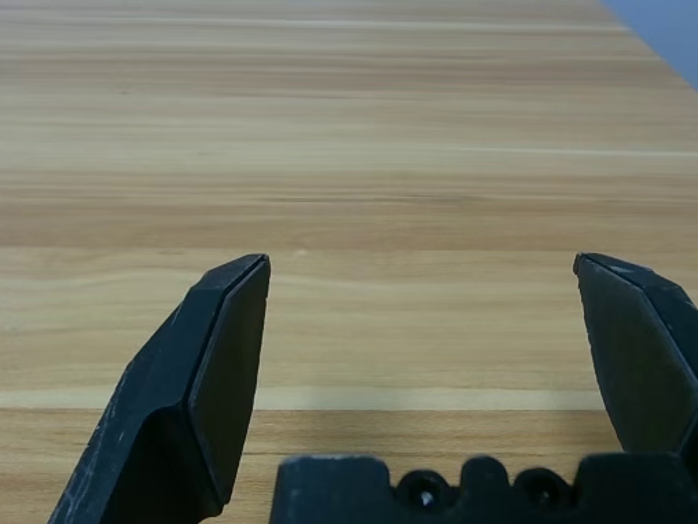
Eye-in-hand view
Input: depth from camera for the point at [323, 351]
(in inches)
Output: 7
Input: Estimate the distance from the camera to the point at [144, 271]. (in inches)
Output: 8
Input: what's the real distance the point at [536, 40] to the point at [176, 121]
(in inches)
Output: 12
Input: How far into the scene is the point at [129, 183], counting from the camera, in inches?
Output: 10
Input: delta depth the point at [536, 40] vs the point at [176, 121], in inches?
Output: 5
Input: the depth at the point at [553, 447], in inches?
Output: 6
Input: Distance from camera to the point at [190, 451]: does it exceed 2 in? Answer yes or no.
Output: Yes.
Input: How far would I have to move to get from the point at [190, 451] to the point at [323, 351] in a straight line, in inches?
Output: 4
